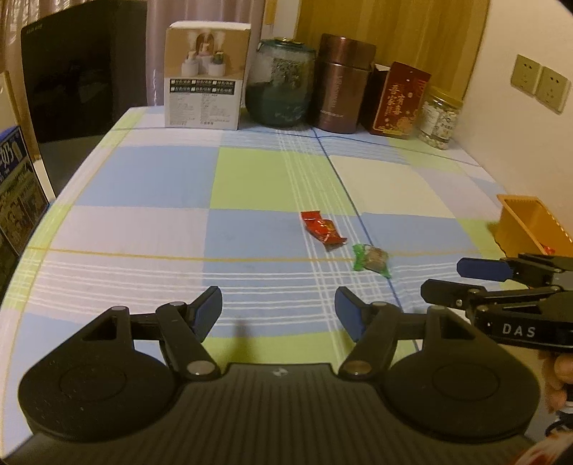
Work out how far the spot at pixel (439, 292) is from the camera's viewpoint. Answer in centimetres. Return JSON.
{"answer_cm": 17.2}
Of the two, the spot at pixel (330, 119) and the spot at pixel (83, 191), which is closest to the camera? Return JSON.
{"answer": "spot at pixel (83, 191)"}
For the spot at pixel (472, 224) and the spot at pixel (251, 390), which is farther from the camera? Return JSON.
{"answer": "spot at pixel (472, 224)"}
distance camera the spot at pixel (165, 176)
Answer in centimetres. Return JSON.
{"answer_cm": 32.1}
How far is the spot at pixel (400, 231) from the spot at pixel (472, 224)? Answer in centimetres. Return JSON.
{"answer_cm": 15.9}
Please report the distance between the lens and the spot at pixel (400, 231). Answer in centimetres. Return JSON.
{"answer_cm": 31.0}
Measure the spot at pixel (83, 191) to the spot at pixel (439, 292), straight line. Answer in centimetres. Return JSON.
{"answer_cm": 39.9}
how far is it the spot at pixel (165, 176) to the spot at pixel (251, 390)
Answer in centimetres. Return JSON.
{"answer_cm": 31.9}
